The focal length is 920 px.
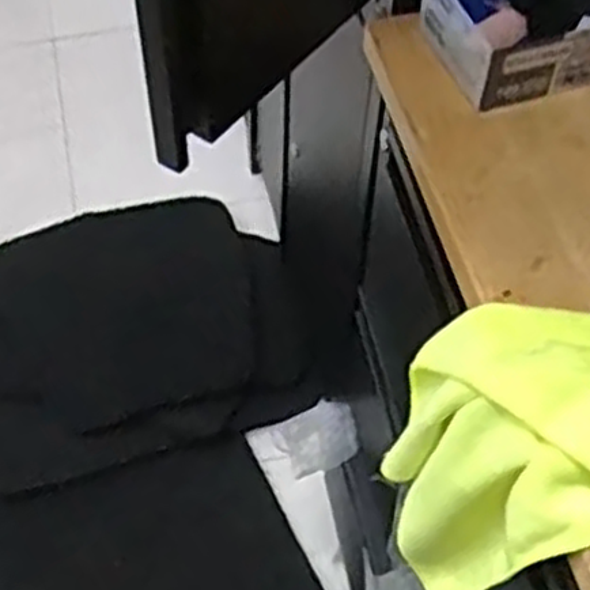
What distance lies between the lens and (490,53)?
2.463 ft

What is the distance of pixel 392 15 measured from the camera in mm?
858

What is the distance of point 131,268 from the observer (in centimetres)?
164.2

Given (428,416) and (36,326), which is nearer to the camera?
(428,416)

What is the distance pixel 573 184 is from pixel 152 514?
0.909 m

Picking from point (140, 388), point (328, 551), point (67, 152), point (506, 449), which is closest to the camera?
point (506, 449)

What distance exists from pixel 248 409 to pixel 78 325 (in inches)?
14.03

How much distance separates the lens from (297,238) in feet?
4.972

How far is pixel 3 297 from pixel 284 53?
1.013 m

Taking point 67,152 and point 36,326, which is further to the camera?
point 67,152

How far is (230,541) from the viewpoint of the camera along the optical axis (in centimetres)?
138.1

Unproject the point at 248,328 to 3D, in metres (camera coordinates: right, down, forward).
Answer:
(-0.078, 0.056, 1.505)

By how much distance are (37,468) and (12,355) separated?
21.9 cm

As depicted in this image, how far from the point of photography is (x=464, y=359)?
0.647 metres

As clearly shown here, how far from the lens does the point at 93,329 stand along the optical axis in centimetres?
157.1

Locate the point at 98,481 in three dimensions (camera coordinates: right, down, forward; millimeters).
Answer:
(-314, 298, 1425)

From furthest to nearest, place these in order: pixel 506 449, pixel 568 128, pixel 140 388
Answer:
pixel 140 388 > pixel 568 128 > pixel 506 449

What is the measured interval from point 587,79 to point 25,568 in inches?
42.28

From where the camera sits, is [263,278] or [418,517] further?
[263,278]

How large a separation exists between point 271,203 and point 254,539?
70.7cm

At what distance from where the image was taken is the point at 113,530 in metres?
1.401

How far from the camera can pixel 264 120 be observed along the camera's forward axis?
5.748ft

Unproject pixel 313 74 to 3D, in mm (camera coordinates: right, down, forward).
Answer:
(24, -319, 1402)
